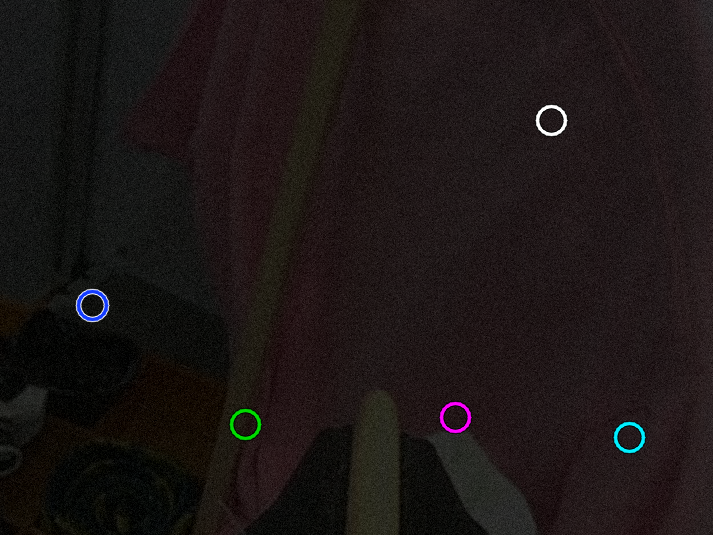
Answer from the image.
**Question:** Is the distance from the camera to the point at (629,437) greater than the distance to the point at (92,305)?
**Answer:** No

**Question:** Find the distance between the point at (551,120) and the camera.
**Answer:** 10.4 inches

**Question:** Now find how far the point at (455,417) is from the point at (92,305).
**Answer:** 19.9 inches

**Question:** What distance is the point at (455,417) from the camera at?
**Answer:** 12.5 inches

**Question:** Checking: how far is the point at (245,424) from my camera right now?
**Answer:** 17.9 inches

